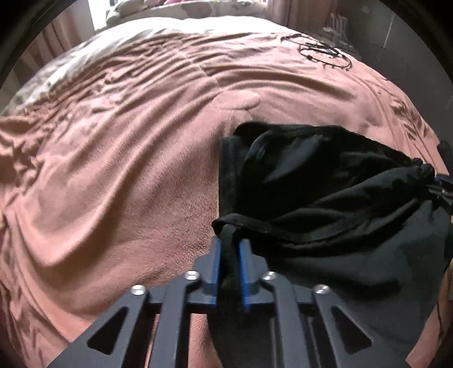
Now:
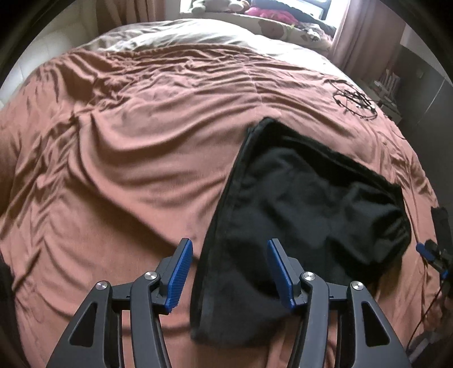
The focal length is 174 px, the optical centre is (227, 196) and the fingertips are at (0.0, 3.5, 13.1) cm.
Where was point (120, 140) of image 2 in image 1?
[45, 245]
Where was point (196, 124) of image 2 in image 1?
[128, 170]
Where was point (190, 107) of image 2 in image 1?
[114, 142]
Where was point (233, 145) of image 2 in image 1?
[205, 189]
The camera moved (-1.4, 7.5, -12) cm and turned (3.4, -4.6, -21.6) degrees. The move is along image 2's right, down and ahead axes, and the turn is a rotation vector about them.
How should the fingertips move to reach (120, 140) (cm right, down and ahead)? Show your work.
Match in image 1: (45, 245)
Lens distortion: too large to triangulate
Depth ≈ 22.9 cm
Right of the camera ≈ -17.2 cm
Down from the camera ≈ -9.0 cm
Offset = (right, down, depth) - fingertips = (-17.2, -9.0, 22.9) - (0.0, 3.5, 13.1) = (-17.2, -12.5, 9.8) cm
Between the fingers? no
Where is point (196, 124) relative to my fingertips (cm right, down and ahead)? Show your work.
Match in image 1: (128, 170)
Lens distortion: too large to triangulate
Depth ≈ 26.1 cm
Right of the camera ≈ -5.0 cm
Down from the camera ≈ -11.7 cm
Offset = (right, down, depth) - fingertips = (-5.0, -11.7, 26.1) - (0.0, 3.5, 13.1) = (-5.0, -15.2, 13.0) cm
Between the fingers? no
